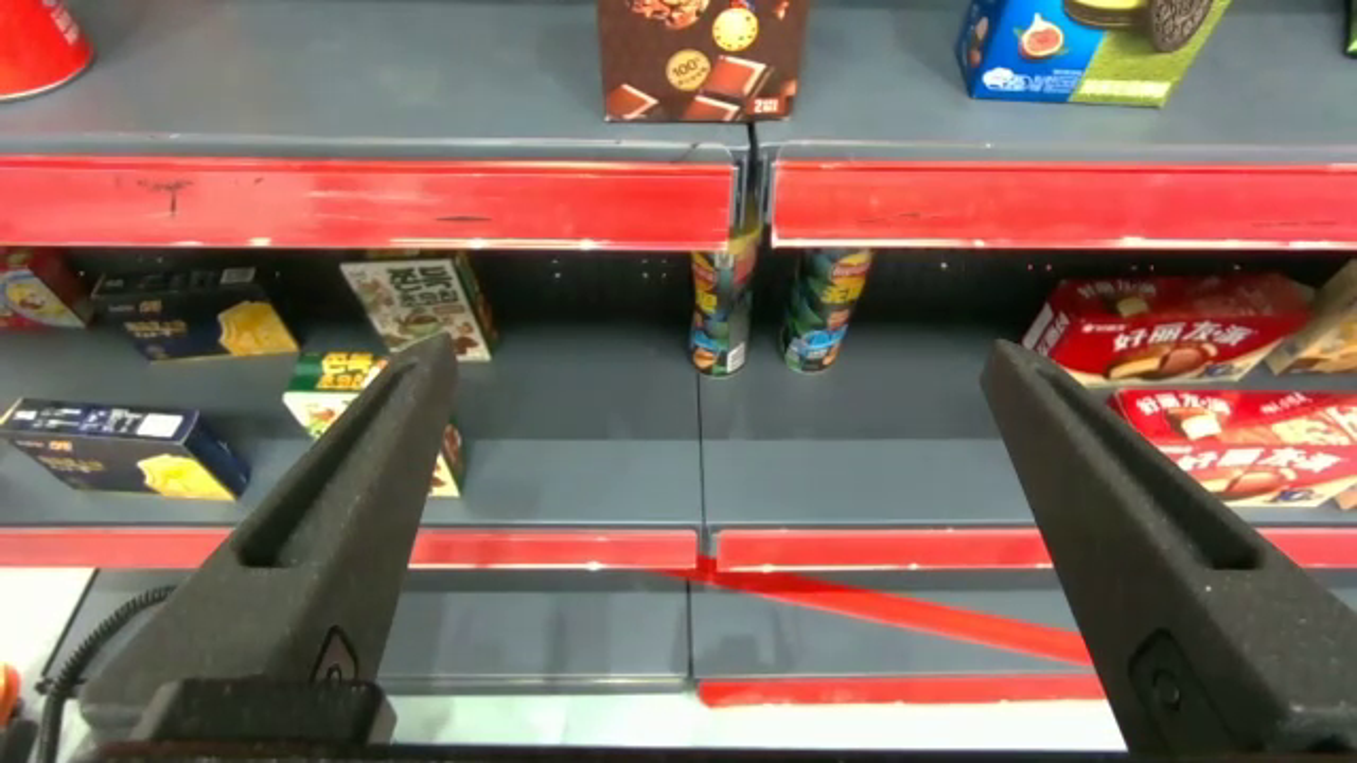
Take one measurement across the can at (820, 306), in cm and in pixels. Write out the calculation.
Real size: about 5.6 cm
Edge pixels: (792, 299), (849, 315)
Apparent size = sqrt((849 - 792)^2 + (315 - 299)^2) = 59 px
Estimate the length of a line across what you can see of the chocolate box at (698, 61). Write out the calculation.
Real size: about 8.8 cm
Edge pixels: (603, 61), (798, 61)
Apparent size = 798 - 603 = 195 px
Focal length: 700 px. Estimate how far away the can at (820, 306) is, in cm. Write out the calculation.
Distance from the camera = focal length * real size / apparent size = 700 * 5.6 / 59 = 66.4 cm
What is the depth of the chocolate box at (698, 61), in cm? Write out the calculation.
Distance from the camera = focal length * real size / apparent size = 700 * 8.8 / 195 = 31.6 cm
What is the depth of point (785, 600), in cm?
93.9
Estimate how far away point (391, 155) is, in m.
0.323
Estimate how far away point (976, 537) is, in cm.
62.5
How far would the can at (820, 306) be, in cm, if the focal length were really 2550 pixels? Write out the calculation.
Distance from the camera = focal length * real size / apparent size = 2550 * 5.6 / 59 = 242.0 cm
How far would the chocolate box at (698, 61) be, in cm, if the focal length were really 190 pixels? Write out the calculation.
Distance from the camera = focal length * real size / apparent size = 190 * 8.8 / 195 = 8.6 cm
